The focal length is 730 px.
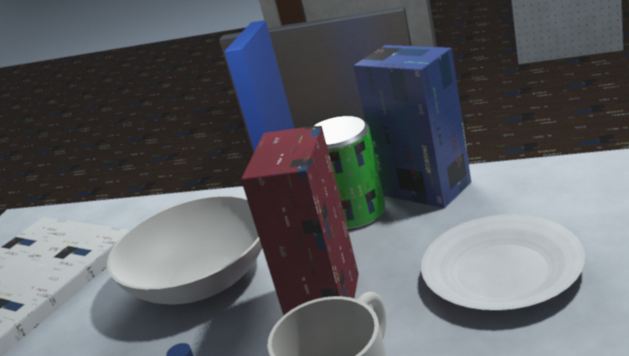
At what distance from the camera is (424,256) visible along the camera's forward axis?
0.716 meters

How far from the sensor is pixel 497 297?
659 mm

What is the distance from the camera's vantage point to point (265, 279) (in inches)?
30.62

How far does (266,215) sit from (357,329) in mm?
122

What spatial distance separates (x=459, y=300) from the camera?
2.131 ft

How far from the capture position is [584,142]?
274.6 centimetres

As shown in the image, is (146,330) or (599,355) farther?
(146,330)

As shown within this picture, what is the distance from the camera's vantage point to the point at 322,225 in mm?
622

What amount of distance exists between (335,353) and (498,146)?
7.838ft

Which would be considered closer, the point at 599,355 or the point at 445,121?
the point at 599,355

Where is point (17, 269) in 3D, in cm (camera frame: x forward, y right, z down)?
(88.5, -35.8, 11.0)

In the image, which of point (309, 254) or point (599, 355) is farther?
point (309, 254)

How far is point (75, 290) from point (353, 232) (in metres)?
0.324

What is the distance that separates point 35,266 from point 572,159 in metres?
0.649

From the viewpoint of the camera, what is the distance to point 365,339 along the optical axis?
0.593m

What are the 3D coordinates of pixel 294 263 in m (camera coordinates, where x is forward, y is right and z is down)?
(0.642, -0.018, 0.075)

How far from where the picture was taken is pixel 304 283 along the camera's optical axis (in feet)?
2.136

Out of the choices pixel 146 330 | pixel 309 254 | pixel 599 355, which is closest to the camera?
pixel 599 355

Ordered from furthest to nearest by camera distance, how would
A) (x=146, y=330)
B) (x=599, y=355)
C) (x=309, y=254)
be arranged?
(x=146, y=330)
(x=309, y=254)
(x=599, y=355)

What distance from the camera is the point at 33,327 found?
79.6 cm

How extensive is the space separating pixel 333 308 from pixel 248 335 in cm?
14.3

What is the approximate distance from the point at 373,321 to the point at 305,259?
105 mm

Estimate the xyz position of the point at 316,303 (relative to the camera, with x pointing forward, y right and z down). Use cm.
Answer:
(58.9, 0.1, 10.1)
